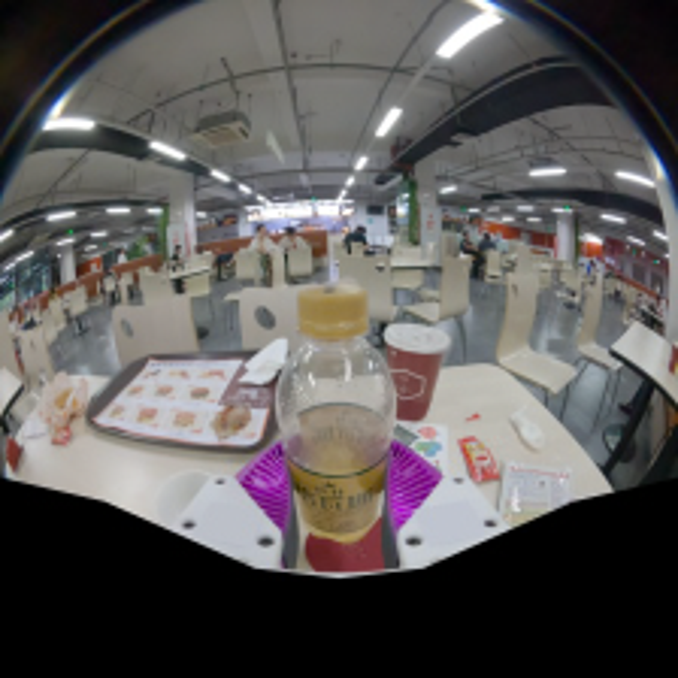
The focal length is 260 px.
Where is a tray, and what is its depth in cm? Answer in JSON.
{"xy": [267, 394], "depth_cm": 42.5}
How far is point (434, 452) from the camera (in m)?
0.30
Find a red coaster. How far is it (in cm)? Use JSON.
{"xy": [364, 555], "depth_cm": 17.9}
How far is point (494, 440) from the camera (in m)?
0.31
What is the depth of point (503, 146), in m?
3.59
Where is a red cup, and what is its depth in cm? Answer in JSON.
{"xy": [416, 355], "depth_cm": 32.0}
